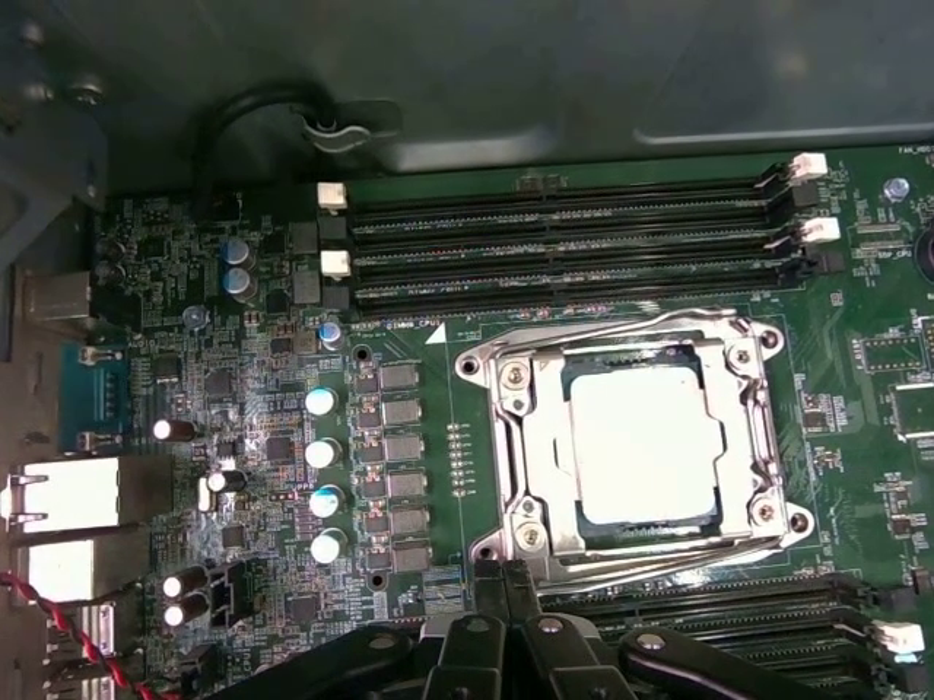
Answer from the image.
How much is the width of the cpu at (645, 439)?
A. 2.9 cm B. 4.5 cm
B
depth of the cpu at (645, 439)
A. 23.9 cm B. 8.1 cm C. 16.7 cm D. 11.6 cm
C
